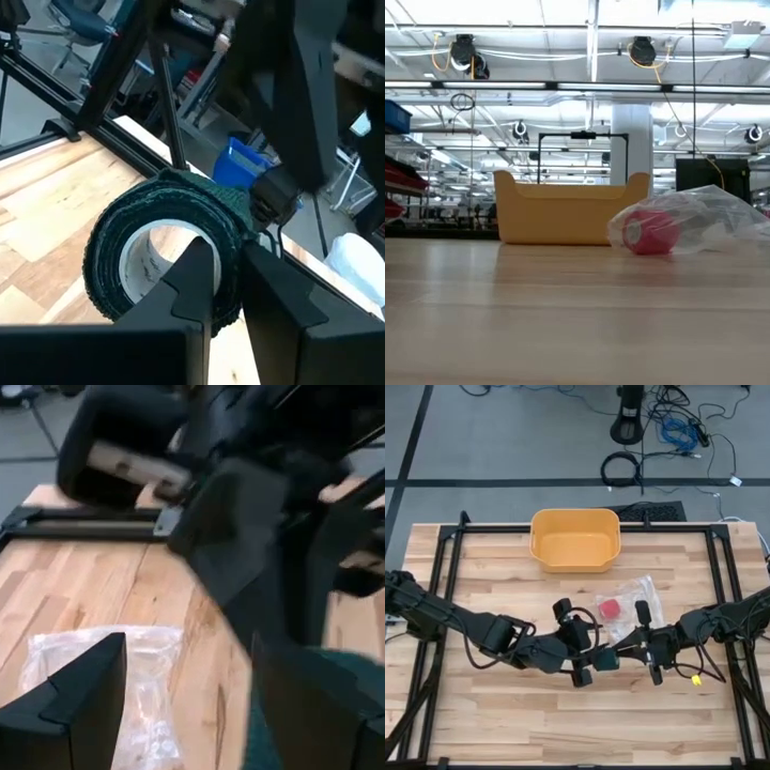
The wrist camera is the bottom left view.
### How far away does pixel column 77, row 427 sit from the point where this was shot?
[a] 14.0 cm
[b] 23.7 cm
a

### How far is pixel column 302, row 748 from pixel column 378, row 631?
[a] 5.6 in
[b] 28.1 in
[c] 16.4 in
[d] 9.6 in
c

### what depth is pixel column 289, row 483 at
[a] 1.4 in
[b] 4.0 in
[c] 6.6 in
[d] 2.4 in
c

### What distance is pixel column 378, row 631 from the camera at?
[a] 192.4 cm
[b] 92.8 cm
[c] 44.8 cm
c

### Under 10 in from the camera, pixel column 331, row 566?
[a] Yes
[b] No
a

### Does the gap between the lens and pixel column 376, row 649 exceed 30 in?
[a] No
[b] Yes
a

